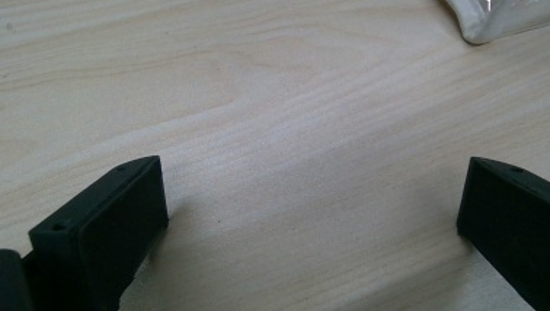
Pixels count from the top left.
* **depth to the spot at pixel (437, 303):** 9 centimeters.
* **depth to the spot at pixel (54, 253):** 6 centimeters.
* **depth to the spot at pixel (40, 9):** 15 centimeters.
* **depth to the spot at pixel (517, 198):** 6 centimeters.
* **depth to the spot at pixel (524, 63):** 13 centimeters.
